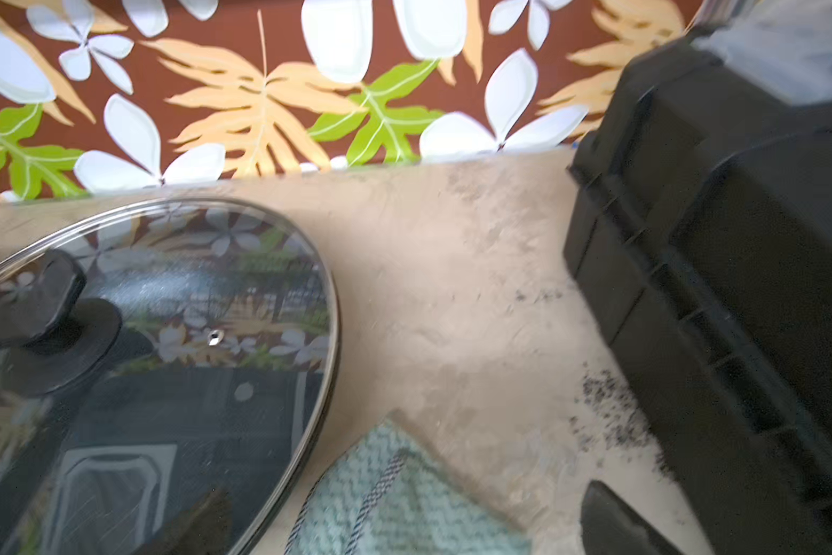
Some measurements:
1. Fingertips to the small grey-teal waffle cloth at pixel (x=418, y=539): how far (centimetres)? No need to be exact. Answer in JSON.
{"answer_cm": 16}
